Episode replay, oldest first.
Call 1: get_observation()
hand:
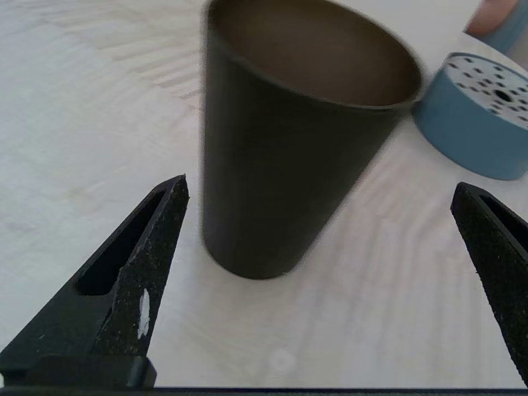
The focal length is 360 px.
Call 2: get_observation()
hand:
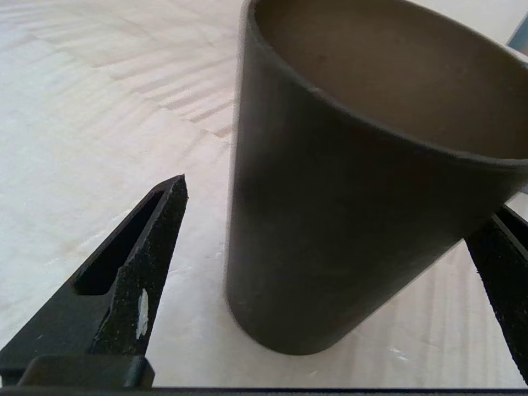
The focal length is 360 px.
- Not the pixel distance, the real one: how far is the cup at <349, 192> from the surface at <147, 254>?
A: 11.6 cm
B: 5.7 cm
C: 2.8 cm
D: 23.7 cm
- B
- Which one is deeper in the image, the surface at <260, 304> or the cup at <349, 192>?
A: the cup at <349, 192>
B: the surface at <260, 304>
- B
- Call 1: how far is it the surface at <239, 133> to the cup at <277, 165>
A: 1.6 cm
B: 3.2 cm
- A
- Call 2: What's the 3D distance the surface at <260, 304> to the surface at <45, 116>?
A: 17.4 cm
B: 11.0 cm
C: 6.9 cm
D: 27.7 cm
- A
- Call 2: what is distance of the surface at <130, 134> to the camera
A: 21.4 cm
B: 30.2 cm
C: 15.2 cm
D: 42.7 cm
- A
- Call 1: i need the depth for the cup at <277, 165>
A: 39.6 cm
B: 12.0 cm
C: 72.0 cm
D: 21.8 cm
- B
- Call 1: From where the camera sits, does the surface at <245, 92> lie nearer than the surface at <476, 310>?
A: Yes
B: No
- A
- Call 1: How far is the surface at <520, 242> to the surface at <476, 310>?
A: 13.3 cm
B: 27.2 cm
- A
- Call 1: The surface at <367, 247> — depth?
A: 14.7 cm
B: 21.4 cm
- B
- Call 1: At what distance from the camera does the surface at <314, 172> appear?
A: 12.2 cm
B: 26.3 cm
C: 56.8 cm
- A
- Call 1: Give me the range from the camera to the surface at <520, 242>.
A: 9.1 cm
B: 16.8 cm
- A
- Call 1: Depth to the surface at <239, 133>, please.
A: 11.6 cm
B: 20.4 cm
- A
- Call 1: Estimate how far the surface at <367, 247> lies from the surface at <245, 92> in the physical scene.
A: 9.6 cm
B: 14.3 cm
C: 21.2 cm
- B
